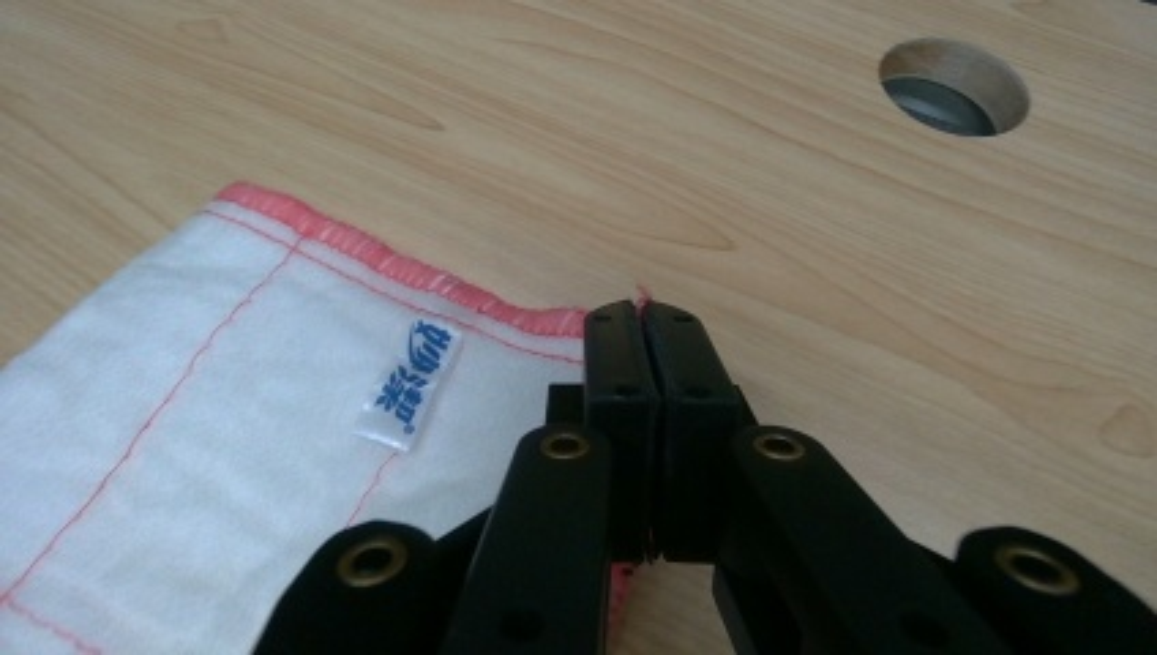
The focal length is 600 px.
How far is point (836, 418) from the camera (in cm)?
14.3
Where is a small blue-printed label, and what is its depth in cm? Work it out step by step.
Location: (391, 416)
Edges: (381, 441), (437, 323)
Size in the image = √((437 - 381)² + (441 - 323)²) = 131 px
Physical size ≈ 3.2 cm
Depth = focal length · physical size / size in the image = 600 · 3.2 / 131 = 14.7 cm
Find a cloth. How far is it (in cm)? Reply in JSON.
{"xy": [189, 468], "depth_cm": 13.4}
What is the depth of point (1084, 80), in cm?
20.5
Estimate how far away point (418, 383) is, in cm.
14.5
